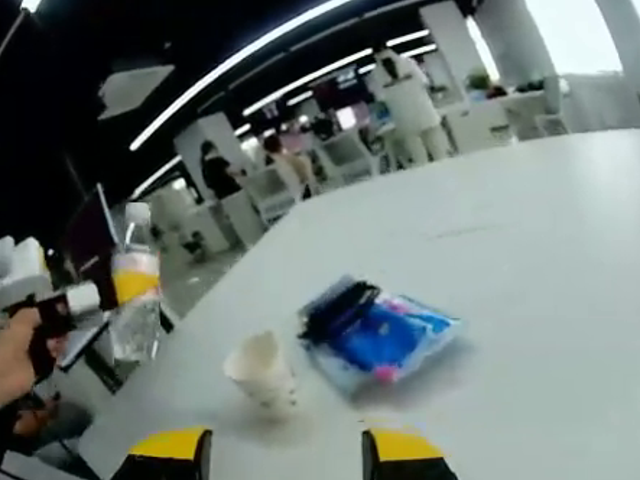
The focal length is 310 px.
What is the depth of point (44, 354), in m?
0.246
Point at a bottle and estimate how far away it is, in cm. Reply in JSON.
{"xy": [135, 265], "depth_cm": 28.8}
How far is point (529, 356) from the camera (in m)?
0.222
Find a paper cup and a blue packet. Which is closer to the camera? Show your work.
Paper cup: pixel (269, 379), depth: about 29.0 cm
Blue packet: pixel (366, 336), depth: about 34.4 cm
Depths: 29.0 < 34.4
Closer to the camera: paper cup
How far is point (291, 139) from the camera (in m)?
3.337
